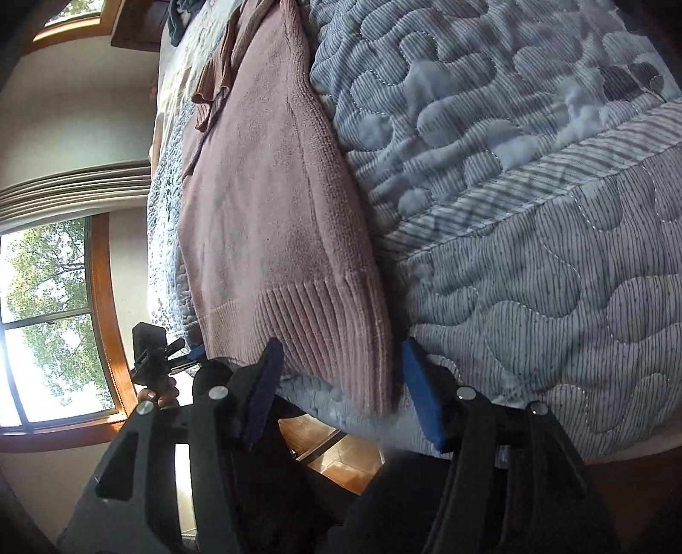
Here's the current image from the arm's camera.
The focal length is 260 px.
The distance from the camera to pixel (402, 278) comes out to 13.0 centimeters.
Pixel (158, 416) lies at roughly 6.4 centimeters from the camera.
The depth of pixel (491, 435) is 6.3 centimeters.
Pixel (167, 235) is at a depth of 68.7 centimeters.
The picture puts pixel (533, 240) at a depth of 7.5 centimeters.
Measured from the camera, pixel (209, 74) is 29.6 centimeters away.
